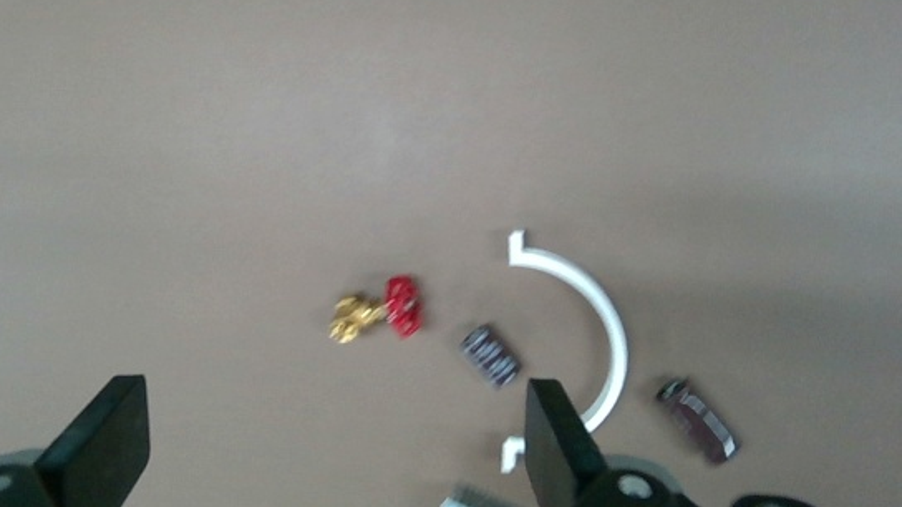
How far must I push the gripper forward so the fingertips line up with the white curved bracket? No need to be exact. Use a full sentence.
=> Along where the gripper points, the separation between its tips and the white curved bracket is 0.36 meters.
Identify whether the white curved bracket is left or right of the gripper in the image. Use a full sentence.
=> The lateral correction needed for the white curved bracket is to the right.
